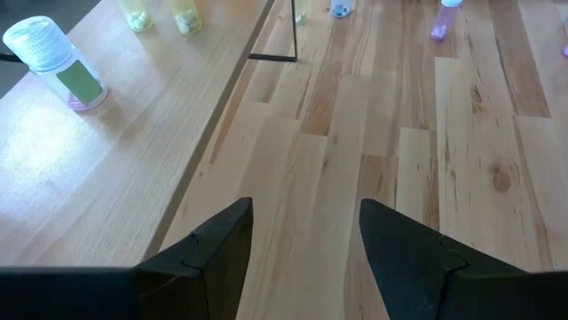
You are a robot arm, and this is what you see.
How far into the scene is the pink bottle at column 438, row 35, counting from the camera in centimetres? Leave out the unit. 44.3
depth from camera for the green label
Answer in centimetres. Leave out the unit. 21.4
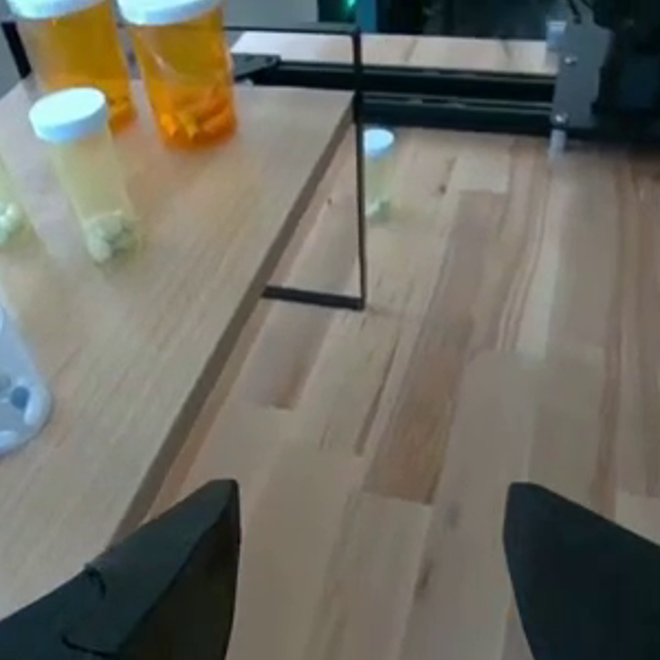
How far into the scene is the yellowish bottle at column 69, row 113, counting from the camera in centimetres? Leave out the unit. 24.5
